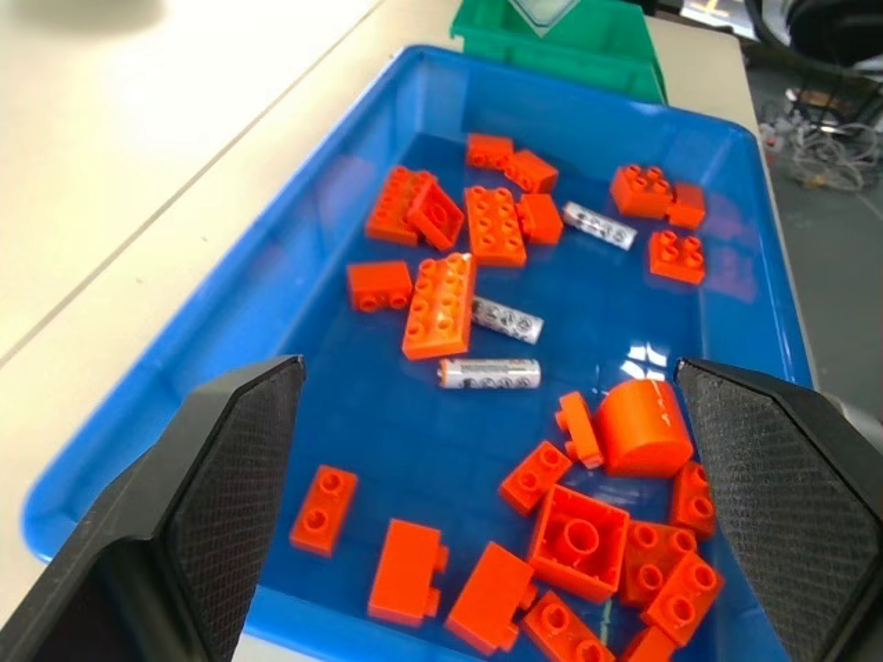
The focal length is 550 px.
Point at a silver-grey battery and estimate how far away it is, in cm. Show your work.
Position in the image: (577, 217)
Opposite edges: (562, 210), (633, 241)
Apparent size = √((633 − 562)² + (241 − 210)²) = 77 px
Physical size ≈ 4.6 cm
Distance from the camera = focal length × physical size ÷ apparent size = 550 × 4.6 ÷ 77 = 32.9 cm
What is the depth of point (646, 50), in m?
0.45
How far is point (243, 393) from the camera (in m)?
0.08
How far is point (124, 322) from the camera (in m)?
0.26
